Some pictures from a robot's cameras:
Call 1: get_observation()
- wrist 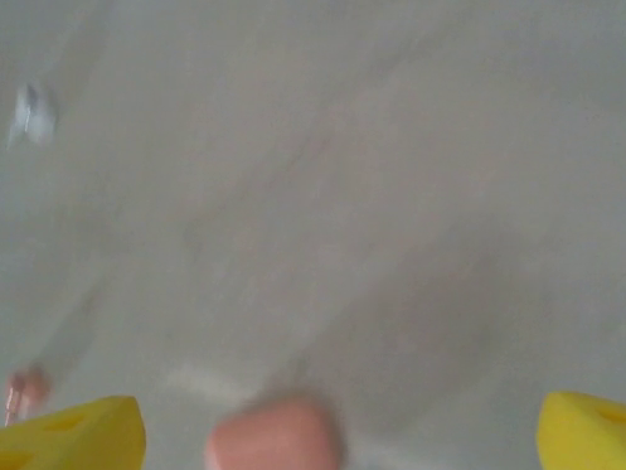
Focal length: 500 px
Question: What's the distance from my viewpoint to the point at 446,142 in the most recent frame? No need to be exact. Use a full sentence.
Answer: The depth of the point at 446,142 in the most recent frame is 21cm.

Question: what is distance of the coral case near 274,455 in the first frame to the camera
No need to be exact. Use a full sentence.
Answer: The coral case near 274,455 in the first frame is at a depth of 23cm.

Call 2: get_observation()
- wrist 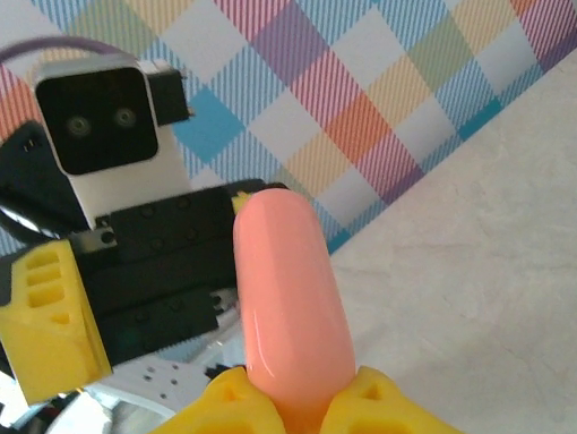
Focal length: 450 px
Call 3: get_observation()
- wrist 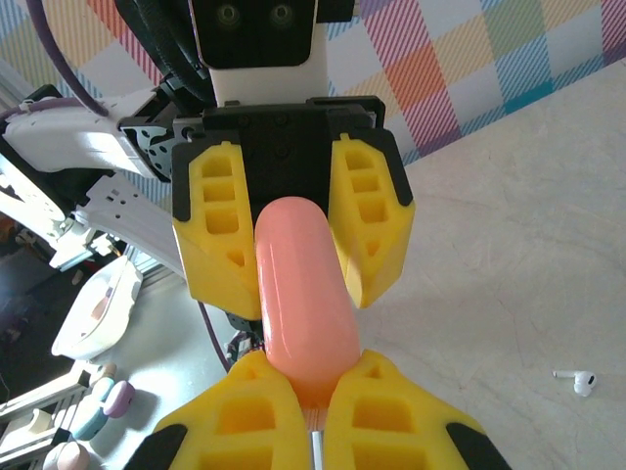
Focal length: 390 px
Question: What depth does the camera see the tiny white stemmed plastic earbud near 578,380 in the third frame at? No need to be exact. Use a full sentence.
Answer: As far as I can tell, the tiny white stemmed plastic earbud near 578,380 in the third frame is 35cm from the camera.

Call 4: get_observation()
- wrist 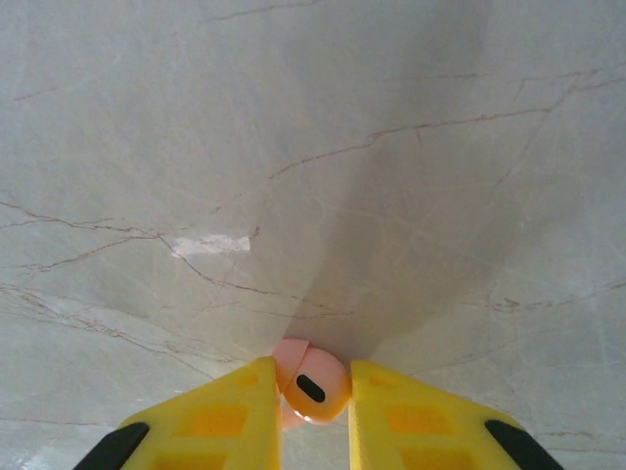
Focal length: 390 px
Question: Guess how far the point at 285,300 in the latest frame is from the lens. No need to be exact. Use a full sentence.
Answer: The depth of the point at 285,300 in the latest frame is 9cm.

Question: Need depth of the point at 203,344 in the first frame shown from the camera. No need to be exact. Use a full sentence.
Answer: The depth of the point at 203,344 in the first frame shown is 25cm.

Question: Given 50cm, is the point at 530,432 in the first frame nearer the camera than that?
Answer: Yes.

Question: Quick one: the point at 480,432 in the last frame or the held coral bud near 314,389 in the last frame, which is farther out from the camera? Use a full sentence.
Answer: Between the held coral bud near 314,389 in the last frame and the point at 480,432 in the last frame, the more distant from the lens is the held coral bud near 314,389 in the last frame.

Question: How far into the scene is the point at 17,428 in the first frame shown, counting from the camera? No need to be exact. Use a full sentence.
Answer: In camera coordinates, the point at 17,428 in the first frame shown has a depth of 8cm.

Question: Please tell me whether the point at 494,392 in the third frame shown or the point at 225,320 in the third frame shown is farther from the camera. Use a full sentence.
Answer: Of the two, the point at 494,392 in the third frame shown and the point at 225,320 in the third frame shown, the farther is the point at 225,320 in the third frame shown.

